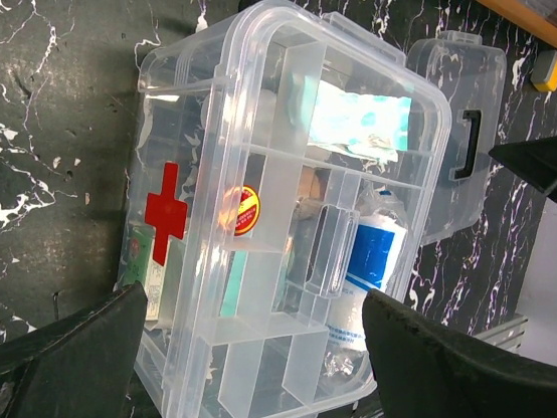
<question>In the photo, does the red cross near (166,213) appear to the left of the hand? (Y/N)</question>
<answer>Y</answer>
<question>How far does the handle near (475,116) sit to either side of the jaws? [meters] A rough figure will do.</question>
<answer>0.26m right, more or less.</answer>
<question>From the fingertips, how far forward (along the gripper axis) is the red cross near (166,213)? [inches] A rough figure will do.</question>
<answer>3in more.</answer>
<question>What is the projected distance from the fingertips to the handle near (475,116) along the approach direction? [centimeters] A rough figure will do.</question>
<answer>33cm ahead.</answer>
